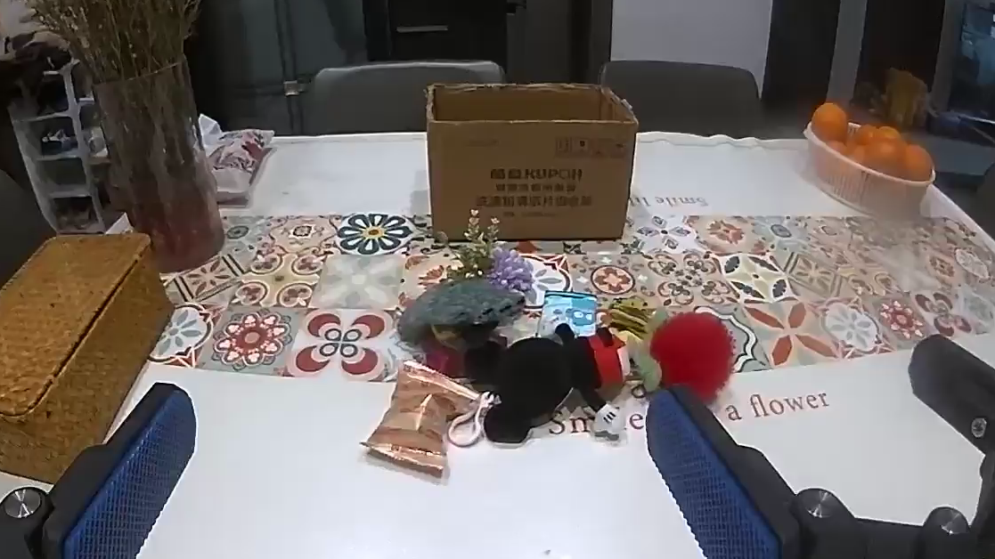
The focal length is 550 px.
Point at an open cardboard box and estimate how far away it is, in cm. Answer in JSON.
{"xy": [531, 171], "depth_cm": 59.2}
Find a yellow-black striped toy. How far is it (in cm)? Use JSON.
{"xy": [632, 314], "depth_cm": 49.0}
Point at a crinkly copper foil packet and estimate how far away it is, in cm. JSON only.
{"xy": [417, 416], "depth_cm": 38.9}
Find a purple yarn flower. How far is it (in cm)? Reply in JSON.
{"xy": [512, 270], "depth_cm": 51.4}
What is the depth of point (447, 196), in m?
0.617
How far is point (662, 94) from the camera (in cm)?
95.5
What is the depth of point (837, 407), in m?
0.377
